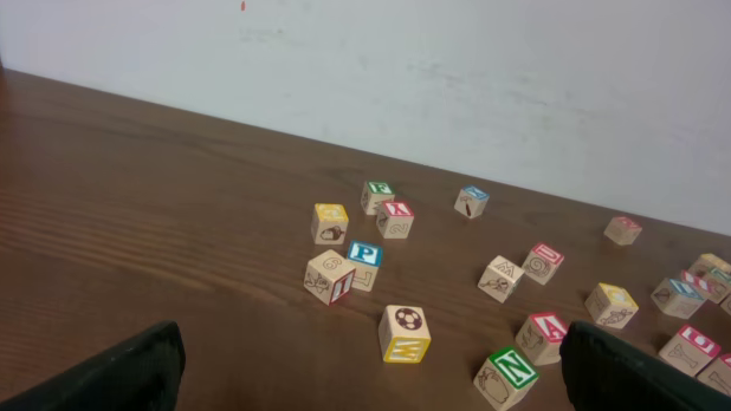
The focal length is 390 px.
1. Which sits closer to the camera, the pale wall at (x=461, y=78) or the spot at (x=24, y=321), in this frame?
spot at (x=24, y=321)
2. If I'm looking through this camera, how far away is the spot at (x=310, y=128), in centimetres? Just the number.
60
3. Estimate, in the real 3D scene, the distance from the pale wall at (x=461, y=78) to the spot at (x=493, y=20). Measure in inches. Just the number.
3
